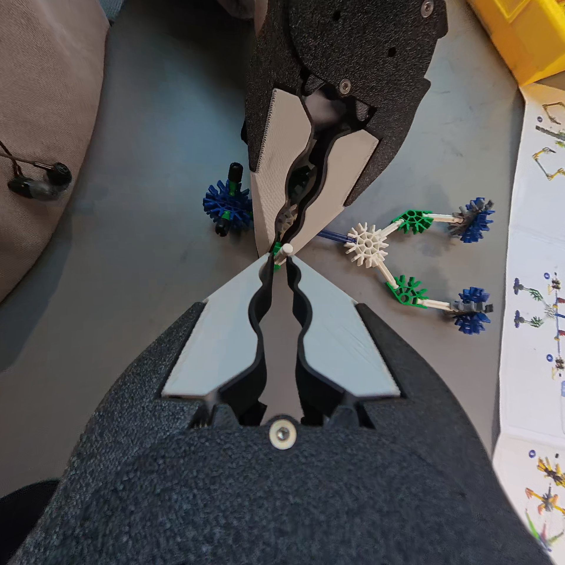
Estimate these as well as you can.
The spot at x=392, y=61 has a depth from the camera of 0.114 m.
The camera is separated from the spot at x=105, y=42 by 0.200 m.
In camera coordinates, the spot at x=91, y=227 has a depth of 0.176 m.
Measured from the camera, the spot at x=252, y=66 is 0.112 m away.
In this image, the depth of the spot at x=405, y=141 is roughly 0.231 m.
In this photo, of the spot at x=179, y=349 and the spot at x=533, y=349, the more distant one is the spot at x=533, y=349.
